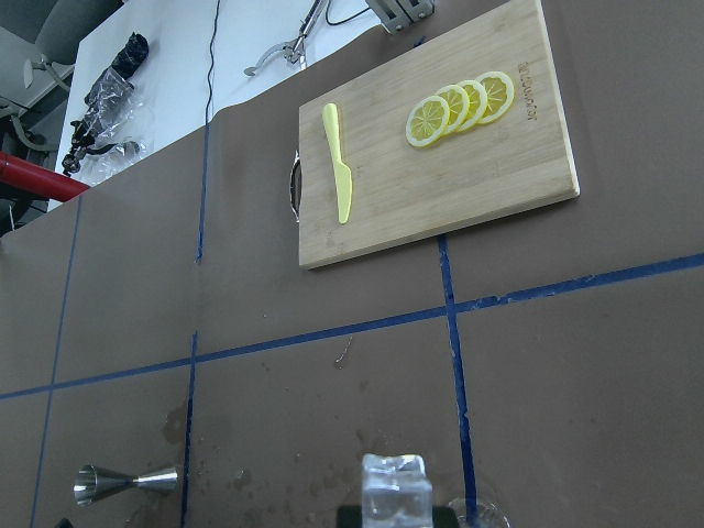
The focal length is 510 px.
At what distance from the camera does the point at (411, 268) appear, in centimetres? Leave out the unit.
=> 55.7
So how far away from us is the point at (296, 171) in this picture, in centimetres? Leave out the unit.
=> 70.1
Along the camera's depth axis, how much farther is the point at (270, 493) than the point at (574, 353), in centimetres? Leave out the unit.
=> 14.9
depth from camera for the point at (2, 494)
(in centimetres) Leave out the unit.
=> 94.4
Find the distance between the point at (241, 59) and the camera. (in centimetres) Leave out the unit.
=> 104.1
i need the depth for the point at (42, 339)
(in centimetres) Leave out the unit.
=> 100.8
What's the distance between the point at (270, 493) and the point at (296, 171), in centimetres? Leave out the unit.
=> 40.9
